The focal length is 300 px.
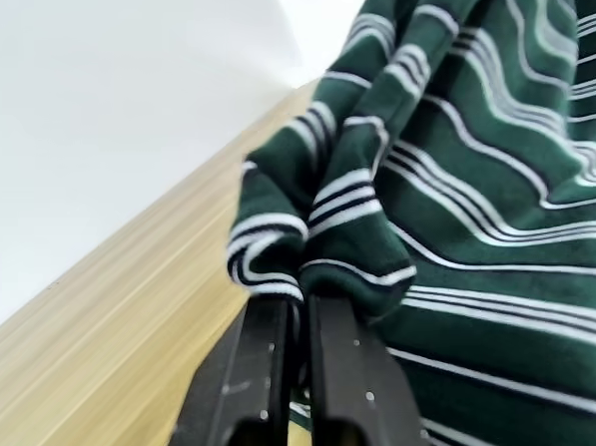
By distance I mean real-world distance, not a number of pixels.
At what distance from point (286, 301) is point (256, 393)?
2.2cm

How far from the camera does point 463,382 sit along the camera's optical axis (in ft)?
0.250

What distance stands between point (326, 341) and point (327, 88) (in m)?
0.074

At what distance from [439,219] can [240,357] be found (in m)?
0.087

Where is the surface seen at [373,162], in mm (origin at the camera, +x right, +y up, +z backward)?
(21, 17, -84)

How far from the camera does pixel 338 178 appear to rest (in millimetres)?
81

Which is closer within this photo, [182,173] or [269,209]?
[269,209]

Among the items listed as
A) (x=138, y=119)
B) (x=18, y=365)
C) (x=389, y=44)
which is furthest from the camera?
(x=138, y=119)

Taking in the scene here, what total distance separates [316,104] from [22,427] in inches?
13.65

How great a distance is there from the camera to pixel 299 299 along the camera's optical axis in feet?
0.231

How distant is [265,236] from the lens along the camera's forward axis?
0.071 meters

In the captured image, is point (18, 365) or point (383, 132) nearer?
point (383, 132)

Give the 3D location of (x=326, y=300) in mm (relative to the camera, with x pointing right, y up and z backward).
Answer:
(7, -18, -69)

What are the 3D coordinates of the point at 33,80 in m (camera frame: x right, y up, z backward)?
(-0.422, 0.227, -0.488)

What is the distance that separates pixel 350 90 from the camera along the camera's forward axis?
0.094 meters

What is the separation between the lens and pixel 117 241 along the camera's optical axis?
52.9cm

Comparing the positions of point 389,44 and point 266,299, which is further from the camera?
point 389,44

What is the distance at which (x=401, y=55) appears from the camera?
0.094 metres

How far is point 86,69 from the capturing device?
53.4cm

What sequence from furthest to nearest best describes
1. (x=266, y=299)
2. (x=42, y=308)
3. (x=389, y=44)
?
1. (x=42, y=308)
2. (x=389, y=44)
3. (x=266, y=299)

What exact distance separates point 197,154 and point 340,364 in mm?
683

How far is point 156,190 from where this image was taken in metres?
0.623

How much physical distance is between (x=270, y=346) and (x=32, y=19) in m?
0.677
